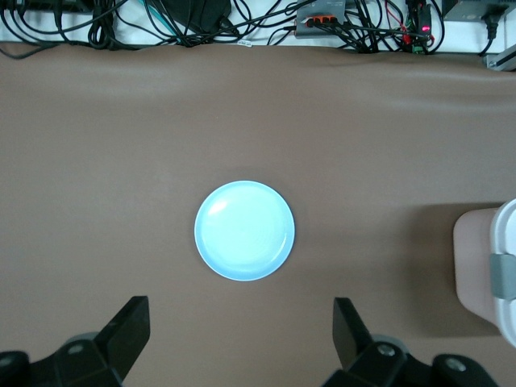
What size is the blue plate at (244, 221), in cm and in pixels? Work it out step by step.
Actual span ≈ 18.7 cm
Edge pixels: (194, 230), (294, 230)
Apparent span = 294 - 194 = 100 px
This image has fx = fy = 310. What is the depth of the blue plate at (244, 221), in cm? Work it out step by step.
Distance = focal length * actual span / apparent span = 310 * 18.7 / 100 = 58.0 cm
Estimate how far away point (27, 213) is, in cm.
59.1
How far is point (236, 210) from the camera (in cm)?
59.6
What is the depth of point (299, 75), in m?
0.623
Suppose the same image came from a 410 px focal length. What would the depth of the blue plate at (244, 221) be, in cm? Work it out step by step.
Distance = focal length * actual span / apparent span = 410 * 18.7 / 100 = 76.7 cm
